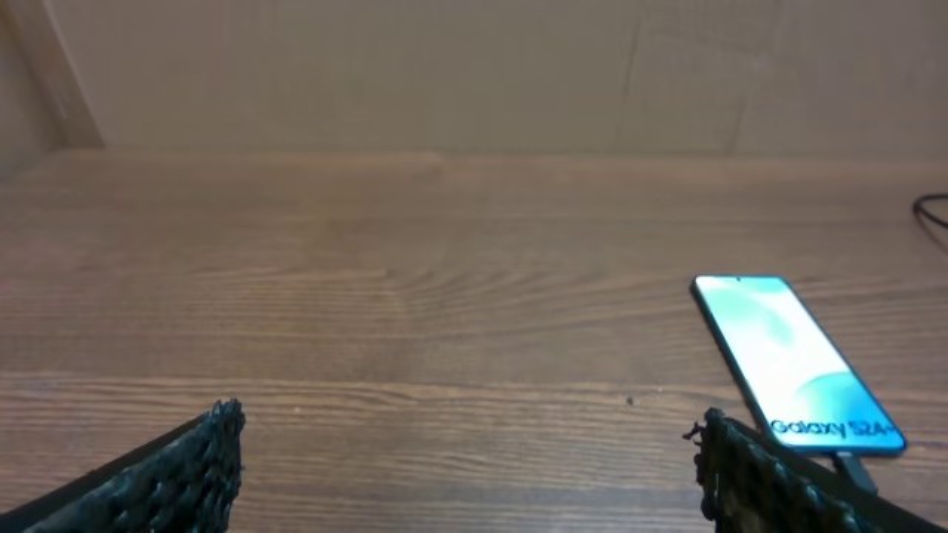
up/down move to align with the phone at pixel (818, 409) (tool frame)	0.131 m down.
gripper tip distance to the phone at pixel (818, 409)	0.288 m.
